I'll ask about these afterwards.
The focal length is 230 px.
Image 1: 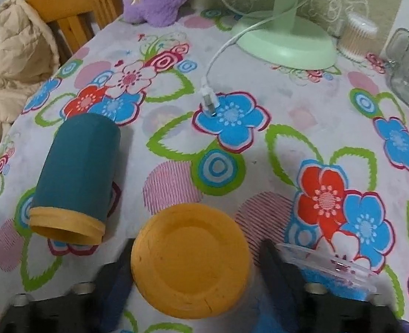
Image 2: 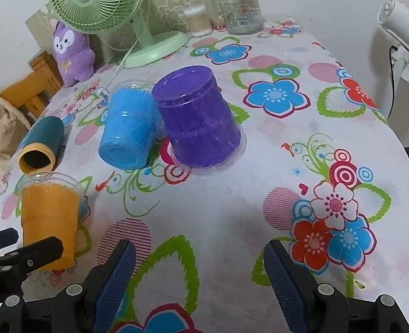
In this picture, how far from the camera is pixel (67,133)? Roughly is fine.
0.37 m.

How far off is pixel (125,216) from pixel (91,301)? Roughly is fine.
0.15 m.

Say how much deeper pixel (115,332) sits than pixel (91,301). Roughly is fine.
0.07 m.

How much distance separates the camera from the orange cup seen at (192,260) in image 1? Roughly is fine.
0.09 m.

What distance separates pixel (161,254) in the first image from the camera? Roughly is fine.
0.09 m.

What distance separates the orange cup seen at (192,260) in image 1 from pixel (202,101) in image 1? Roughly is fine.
0.19 m.

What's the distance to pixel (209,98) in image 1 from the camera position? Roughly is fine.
0.23 m.

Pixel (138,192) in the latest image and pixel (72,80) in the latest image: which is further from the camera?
Pixel (72,80) in the latest image.

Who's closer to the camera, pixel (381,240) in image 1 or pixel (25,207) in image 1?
Pixel (381,240) in image 1.

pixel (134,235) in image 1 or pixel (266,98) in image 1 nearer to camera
Pixel (134,235) in image 1.

